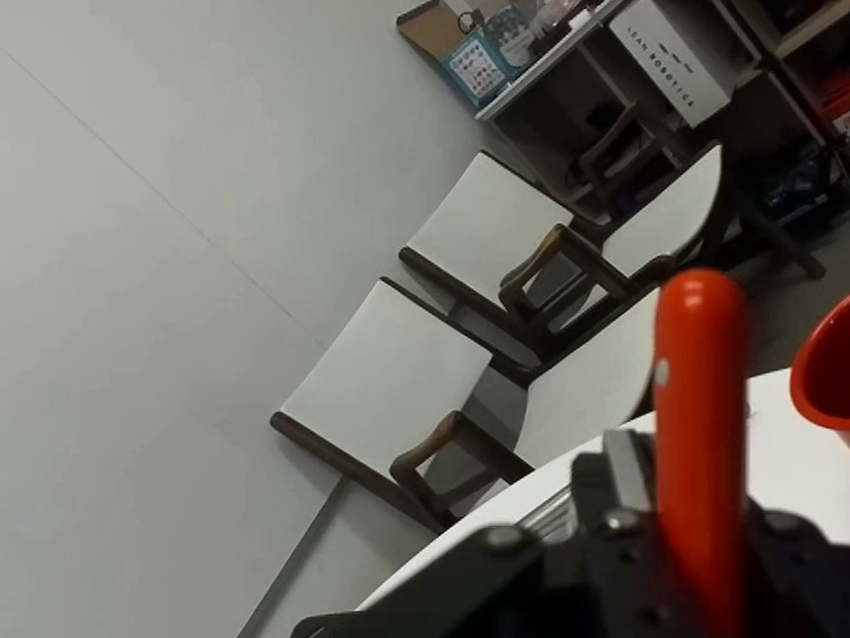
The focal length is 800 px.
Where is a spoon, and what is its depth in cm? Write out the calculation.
Position in the image: (701, 380)
Endpoints: (700, 269), (700, 609)
Span in pixels = 609 - 269 = 340 px
True span ≈ 4.8 cm
Distance = focal length × true span / span in pixels = 800 × 4.8 / 340 = 11.3 cm
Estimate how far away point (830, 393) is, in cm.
32.2
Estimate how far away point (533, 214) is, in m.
2.30
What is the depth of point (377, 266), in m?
2.03
